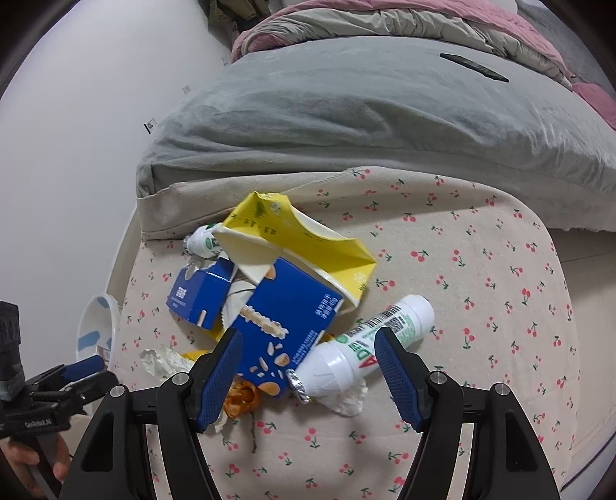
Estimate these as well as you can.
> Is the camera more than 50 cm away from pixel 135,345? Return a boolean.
False
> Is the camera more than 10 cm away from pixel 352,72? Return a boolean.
True
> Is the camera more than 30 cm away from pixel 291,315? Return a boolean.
False
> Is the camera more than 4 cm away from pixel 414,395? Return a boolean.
True
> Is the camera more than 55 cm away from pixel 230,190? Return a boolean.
False
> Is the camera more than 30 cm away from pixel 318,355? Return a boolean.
False
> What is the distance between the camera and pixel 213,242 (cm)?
23.5
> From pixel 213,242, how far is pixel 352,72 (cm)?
29.0
